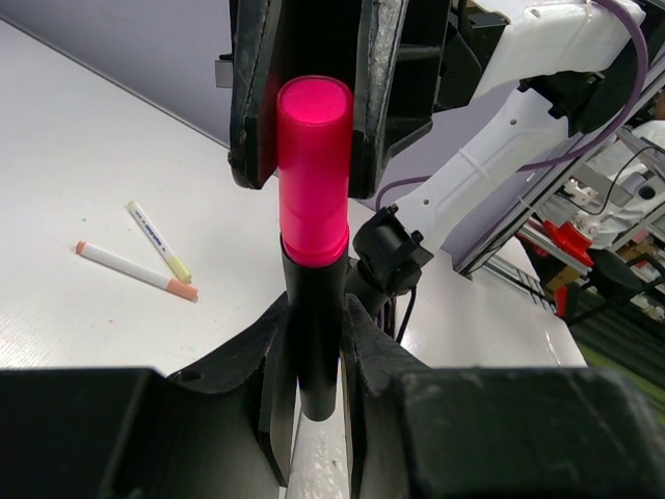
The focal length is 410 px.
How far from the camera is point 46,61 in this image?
594 millimetres

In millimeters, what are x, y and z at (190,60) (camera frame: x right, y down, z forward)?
(-243, -327, 677)

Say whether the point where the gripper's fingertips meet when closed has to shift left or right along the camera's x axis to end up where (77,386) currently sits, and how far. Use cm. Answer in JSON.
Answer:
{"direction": "left", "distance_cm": 1.6}

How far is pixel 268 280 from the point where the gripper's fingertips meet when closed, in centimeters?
37.5

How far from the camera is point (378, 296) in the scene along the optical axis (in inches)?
20.38

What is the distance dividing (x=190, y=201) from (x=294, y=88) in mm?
503

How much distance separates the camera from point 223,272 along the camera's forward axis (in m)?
0.482

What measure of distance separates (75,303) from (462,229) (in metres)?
0.675

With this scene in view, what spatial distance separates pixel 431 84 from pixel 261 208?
50.6 cm

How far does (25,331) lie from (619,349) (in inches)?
140.76

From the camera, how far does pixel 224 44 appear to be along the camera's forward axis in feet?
2.164

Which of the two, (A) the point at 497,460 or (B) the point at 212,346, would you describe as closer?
(A) the point at 497,460

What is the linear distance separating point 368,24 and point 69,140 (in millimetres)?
549

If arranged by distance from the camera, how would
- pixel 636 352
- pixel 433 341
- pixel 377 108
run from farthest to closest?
pixel 636 352
pixel 433 341
pixel 377 108

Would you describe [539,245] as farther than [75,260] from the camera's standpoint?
Yes

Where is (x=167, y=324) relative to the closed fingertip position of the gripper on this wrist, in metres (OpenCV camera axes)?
(-0.157, 0.051, 0.243)

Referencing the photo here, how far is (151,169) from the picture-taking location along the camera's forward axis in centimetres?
54.4

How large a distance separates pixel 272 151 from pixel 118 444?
0.060m

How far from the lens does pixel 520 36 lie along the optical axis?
0.275 m

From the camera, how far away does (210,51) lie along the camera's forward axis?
26.29 inches

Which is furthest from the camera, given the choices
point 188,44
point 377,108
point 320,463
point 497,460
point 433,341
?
point 188,44

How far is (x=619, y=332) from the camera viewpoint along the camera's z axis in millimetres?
3220

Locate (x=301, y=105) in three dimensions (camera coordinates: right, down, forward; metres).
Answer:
(-0.006, -0.028, 0.075)

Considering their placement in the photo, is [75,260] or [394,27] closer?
[394,27]

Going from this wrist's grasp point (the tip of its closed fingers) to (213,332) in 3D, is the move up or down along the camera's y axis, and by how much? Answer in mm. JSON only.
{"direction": "down", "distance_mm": 62}

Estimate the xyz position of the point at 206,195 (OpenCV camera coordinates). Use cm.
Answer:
(-18.2, -8.4, 57.2)

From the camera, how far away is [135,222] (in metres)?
0.462
